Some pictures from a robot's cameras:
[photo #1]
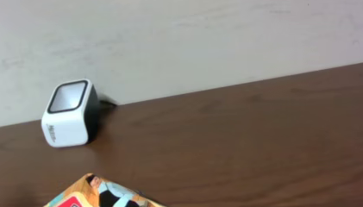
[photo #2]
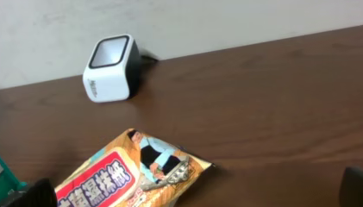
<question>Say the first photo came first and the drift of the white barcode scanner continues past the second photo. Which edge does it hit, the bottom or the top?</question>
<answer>The top.</answer>
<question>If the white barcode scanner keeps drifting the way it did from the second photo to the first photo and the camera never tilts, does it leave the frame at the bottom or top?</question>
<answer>Bottom.</answer>
